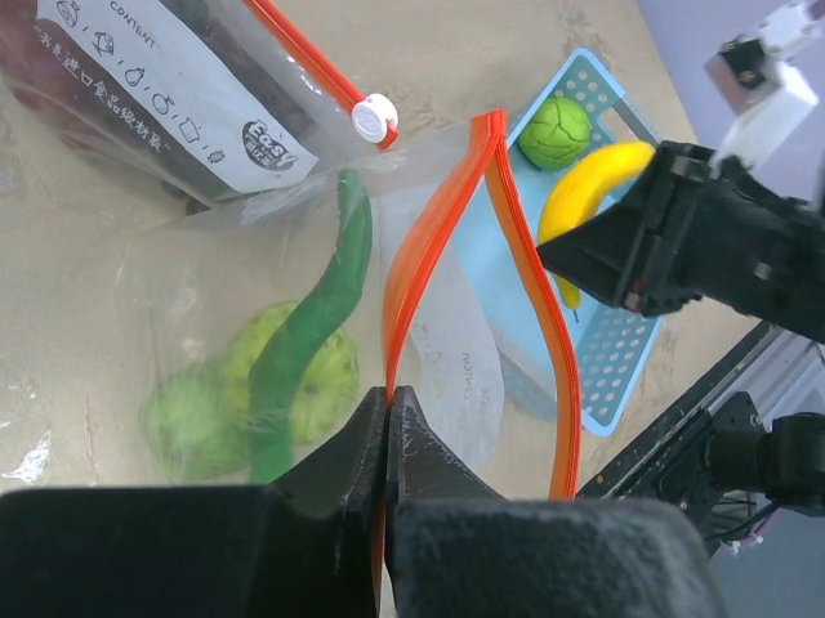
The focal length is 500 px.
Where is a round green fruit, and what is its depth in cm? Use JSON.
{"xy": [554, 138], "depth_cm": 46.3}
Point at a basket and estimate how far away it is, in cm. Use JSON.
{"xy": [614, 340], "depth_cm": 45.4}
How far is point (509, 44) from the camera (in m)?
0.532
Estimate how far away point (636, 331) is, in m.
0.442
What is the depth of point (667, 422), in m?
0.547
